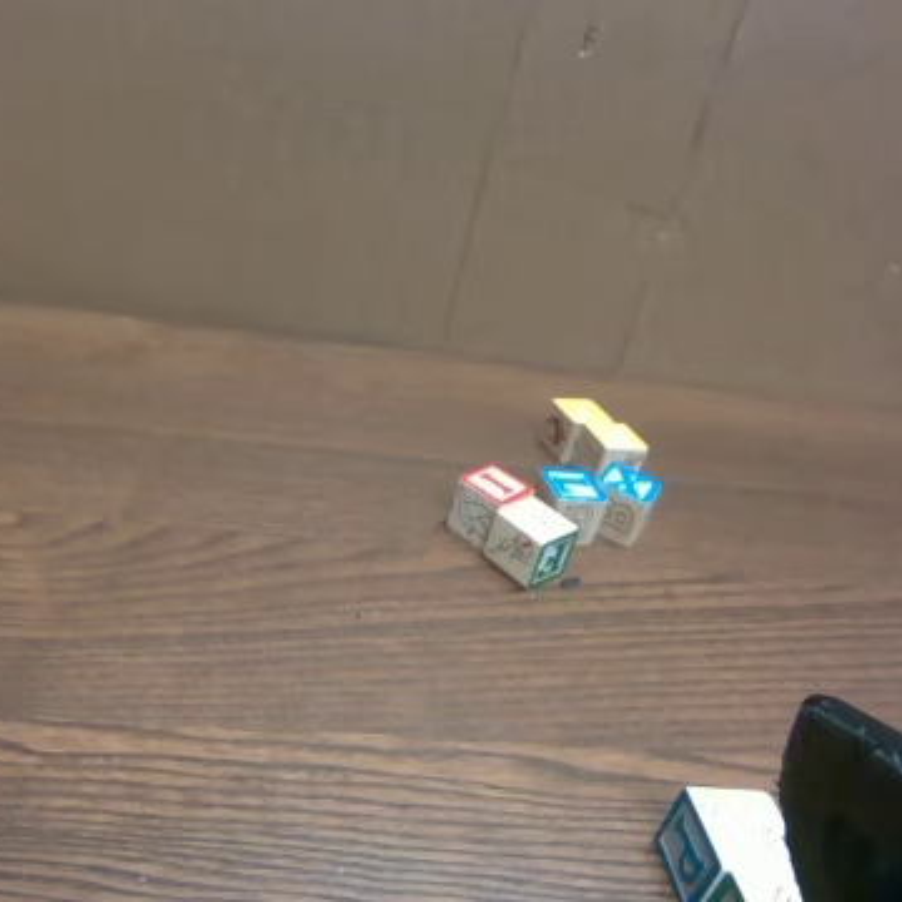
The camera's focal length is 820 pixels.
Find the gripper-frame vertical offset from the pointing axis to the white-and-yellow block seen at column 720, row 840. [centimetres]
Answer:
down 15.0
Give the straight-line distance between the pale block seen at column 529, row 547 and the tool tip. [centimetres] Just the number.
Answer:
30.5
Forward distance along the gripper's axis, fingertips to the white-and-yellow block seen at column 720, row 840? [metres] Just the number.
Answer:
0.105
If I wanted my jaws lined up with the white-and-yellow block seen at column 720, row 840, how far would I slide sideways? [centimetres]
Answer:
right 11.9
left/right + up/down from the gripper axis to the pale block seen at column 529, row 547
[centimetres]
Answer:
right 8.8, down 13.8
